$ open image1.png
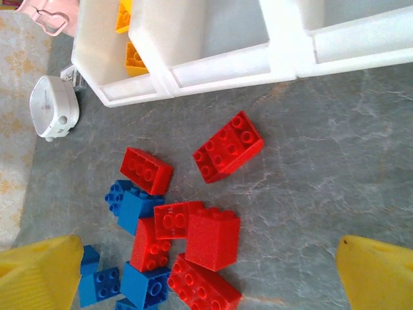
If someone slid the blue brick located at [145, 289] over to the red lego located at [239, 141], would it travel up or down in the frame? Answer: Up.
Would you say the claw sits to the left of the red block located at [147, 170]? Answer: No.
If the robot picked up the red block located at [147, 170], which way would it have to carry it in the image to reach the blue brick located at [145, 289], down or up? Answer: Down.
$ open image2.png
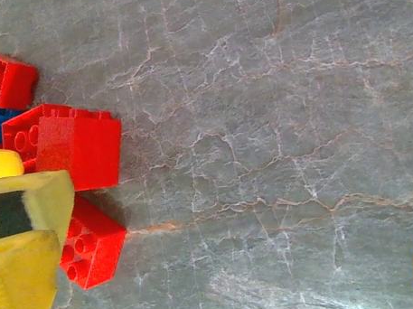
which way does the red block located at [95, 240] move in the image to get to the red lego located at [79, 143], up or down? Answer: Up.
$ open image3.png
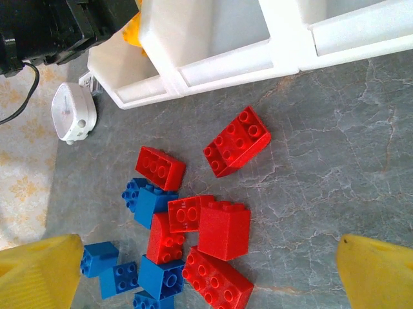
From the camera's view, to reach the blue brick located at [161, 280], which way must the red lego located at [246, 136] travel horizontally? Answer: Left.
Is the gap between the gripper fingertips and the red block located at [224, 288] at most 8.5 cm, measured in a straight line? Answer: No.
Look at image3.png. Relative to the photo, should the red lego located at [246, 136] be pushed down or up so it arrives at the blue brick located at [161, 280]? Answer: Down.
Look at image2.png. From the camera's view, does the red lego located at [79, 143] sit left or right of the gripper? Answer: Left.
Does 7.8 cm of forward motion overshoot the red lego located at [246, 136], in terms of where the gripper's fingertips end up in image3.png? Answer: No.
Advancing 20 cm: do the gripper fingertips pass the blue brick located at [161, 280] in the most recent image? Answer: Yes.
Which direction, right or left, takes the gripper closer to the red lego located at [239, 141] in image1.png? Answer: Right.
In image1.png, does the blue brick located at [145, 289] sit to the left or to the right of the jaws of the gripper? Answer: Left.
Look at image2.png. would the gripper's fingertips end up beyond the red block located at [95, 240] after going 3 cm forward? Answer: No.
